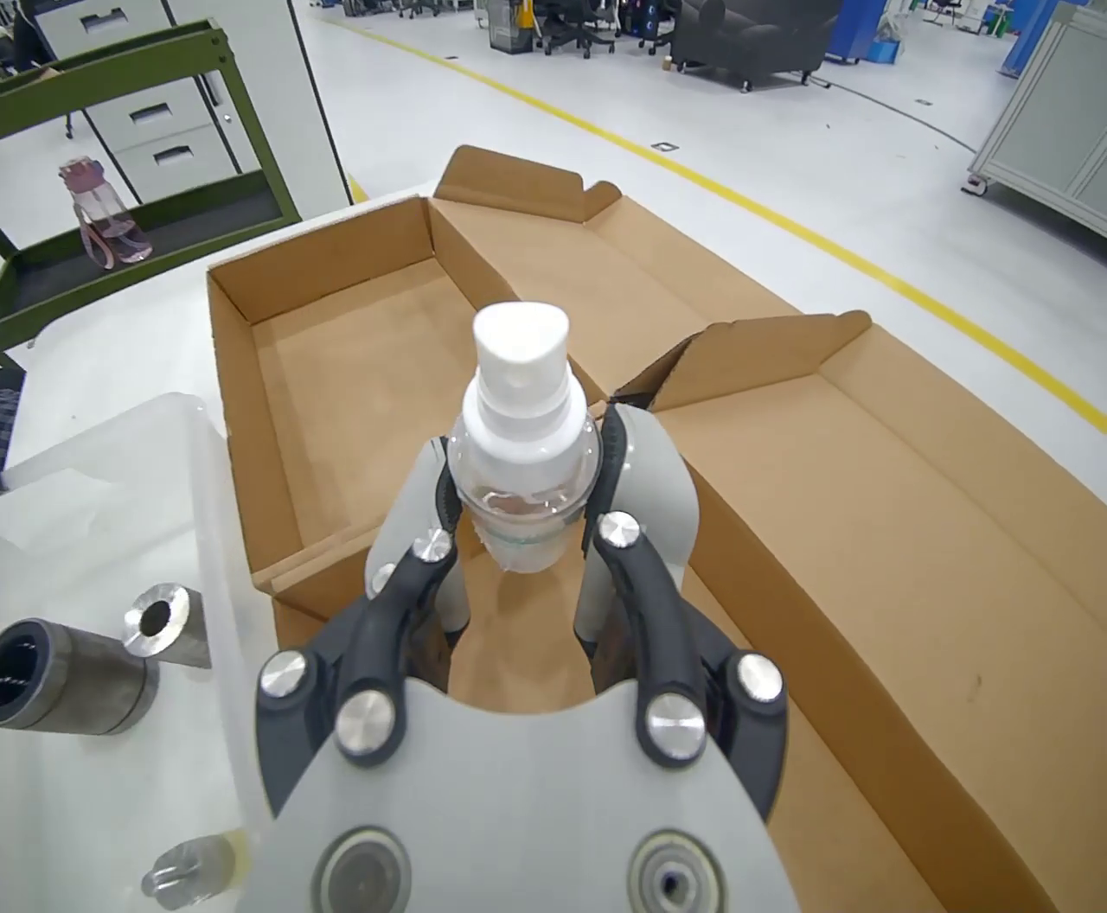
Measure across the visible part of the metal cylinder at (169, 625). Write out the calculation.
Actual size ≈ 4.0 cm
Edges: (164, 662), (176, 583)
Size in the image = √((176 − 164)² + (662 − 583)²) = 80 px
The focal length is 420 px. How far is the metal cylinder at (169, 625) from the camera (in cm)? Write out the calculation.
Distance = focal length × actual size / size in the image = 420 × 4.0 / 80 = 21.0 cm
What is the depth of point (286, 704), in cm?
6.5
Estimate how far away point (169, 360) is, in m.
0.40
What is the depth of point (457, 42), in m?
3.69
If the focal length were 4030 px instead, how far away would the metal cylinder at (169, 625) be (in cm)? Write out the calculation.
Distance = focal length × actual size / size in the image = 4030 × 4.0 / 80 = 201.5 cm
